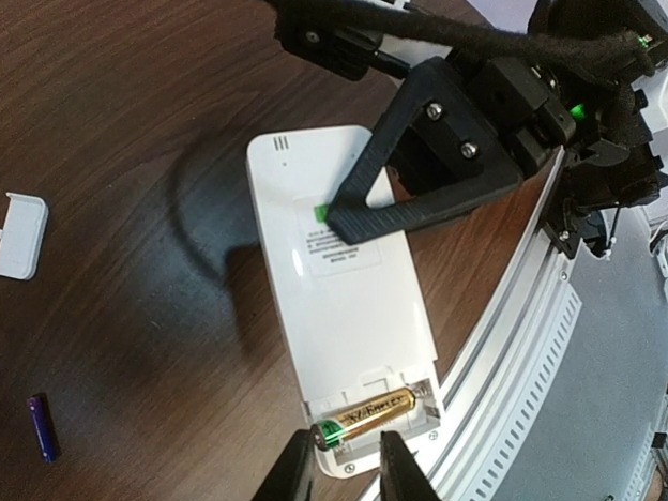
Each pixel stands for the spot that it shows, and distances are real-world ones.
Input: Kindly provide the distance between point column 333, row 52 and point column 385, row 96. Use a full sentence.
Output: The direct distance between point column 333, row 52 and point column 385, row 96 works out to 17.4 centimetres.
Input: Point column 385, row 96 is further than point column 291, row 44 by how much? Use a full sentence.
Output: Relative to the camera, point column 385, row 96 is deeper than point column 291, row 44 by 15.5 centimetres.
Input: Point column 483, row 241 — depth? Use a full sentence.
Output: Point column 483, row 241 has a depth from the camera of 32.2 centimetres.
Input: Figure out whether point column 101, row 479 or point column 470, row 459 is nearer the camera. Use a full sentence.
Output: Measured from the camera, the closer of point column 470, row 459 and point column 101, row 479 is point column 101, row 479.
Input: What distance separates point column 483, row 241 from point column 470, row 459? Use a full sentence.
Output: A straight line from point column 483, row 241 to point column 470, row 459 would be 20.3 centimetres long.
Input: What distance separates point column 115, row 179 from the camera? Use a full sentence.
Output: In camera coordinates, point column 115, row 179 has a depth of 21.7 centimetres.
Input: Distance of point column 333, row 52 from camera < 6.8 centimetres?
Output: no
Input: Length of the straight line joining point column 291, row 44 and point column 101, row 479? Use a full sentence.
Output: The straight-line distance between point column 291, row 44 and point column 101, row 479 is 28.5 centimetres.
